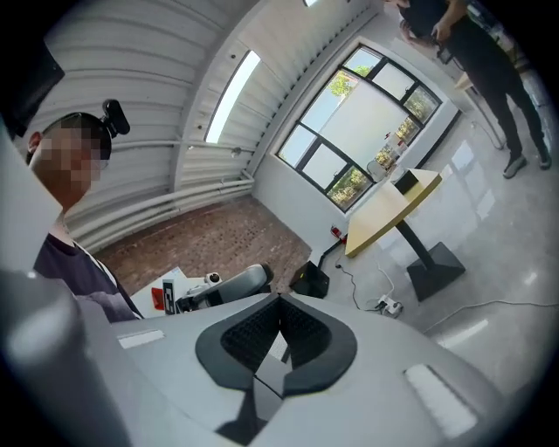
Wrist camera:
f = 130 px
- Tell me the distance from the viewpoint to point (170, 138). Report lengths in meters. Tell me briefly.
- Around 1.15 meters.
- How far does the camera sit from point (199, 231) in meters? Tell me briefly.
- Somewhere near 1.80 meters.
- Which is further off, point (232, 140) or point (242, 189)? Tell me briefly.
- It would be point (242, 189).
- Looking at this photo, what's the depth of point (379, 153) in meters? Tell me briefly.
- Roughly 2.07 meters.
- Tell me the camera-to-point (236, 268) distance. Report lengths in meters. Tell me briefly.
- It's 1.77 meters away.
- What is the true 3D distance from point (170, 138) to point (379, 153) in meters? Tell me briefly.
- Roughly 3.44 meters.
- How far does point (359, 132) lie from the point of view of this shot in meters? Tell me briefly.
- Estimated at 2.10 meters.
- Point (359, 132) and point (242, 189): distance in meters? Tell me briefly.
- I'd say 2.78 meters.
